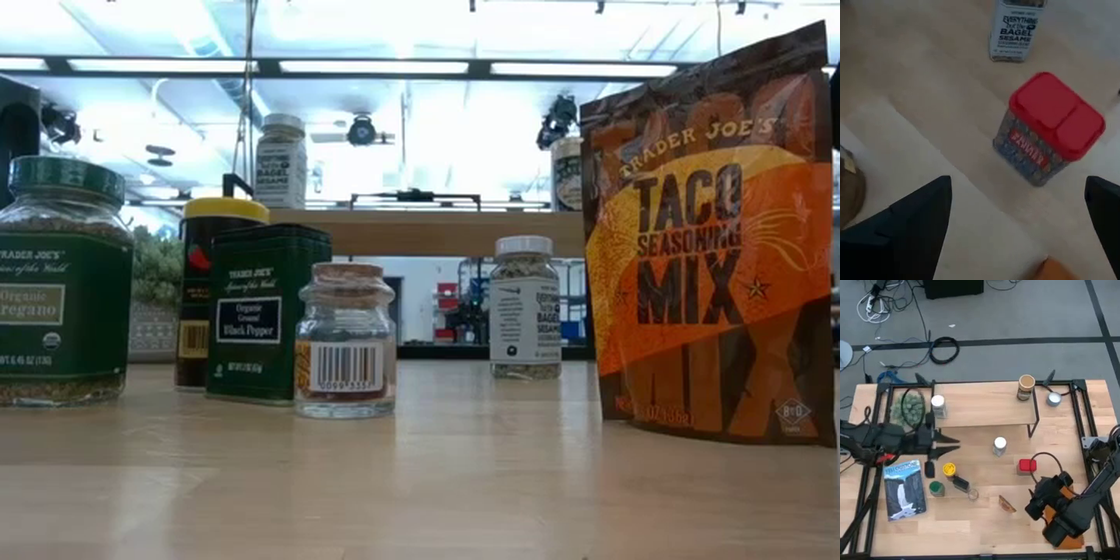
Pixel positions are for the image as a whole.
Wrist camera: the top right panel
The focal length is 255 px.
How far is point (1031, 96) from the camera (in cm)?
18.4
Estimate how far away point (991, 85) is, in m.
0.282
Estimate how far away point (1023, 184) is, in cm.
24.2
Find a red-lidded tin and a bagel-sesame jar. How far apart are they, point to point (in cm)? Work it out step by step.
Red-lidded tin: pixel (1050, 128), depth ≈ 17.5 cm
Bagel-sesame jar: pixel (1012, 29), depth ≈ 25.8 cm
Difference in the image plane ≈ 10.7 cm
Depth difference = 25.8 - 17.5 = 8.3 cm
Straight-line distance = sqrt(difference in the image plane^2 + depth difference^2) = sqrt(10.7^2 + 8.3^2) = 13.5 cm
